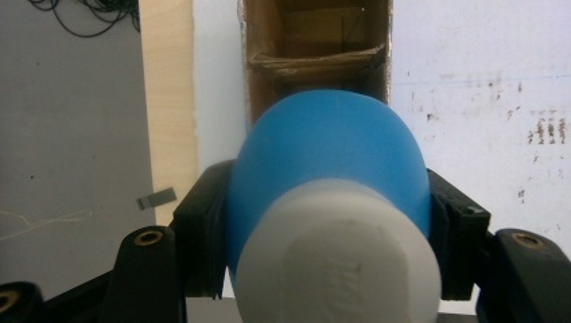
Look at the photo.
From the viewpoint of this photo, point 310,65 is 237 millimeters away.
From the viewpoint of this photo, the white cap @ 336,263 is 56 millimeters away.
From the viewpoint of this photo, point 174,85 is 402 millimeters away.
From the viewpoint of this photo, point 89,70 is 1062 millimeters away.
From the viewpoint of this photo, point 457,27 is 333 millimeters away.
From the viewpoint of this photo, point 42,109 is 1112 millimeters away.
